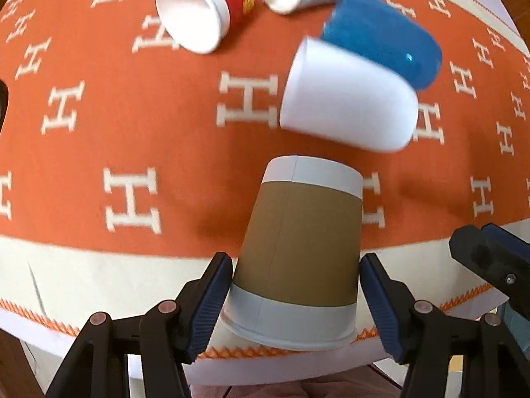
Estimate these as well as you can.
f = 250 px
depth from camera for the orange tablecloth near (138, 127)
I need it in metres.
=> 0.162 m or so.
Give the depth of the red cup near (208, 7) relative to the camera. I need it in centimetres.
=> Approximately 13.4 cm.
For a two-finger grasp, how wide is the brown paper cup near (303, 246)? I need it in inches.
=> I'd estimate 2.2 in.
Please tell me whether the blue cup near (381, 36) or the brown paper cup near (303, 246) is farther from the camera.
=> Looks like the blue cup.
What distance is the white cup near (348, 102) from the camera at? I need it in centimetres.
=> Close to 15.0 cm.
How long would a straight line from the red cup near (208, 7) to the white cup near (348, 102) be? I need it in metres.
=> 0.118 m
